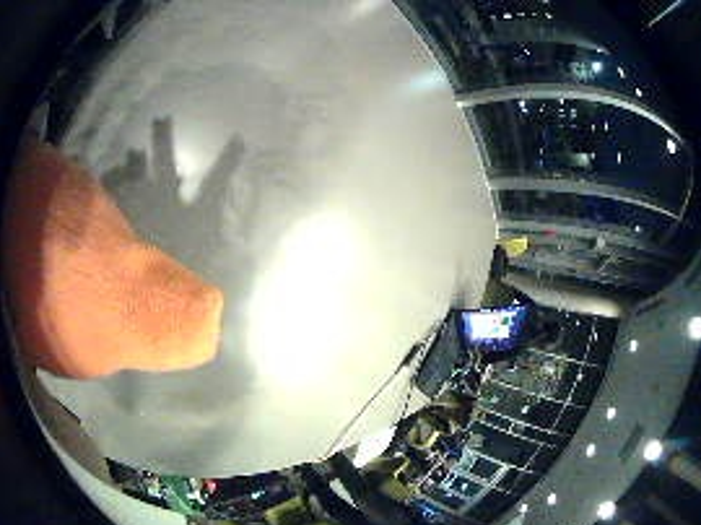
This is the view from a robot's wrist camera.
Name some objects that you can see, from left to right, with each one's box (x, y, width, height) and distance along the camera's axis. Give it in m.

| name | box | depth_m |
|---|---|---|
| computer monitor | [415, 312, 50, 86] | 0.579 |
| yellow-green chair | [434, 390, 39, 44] | 1.116 |
| computer monitor | [457, 304, 73, 49] | 0.529 |
| yellow object | [498, 237, 32, 20] | 1.704 |

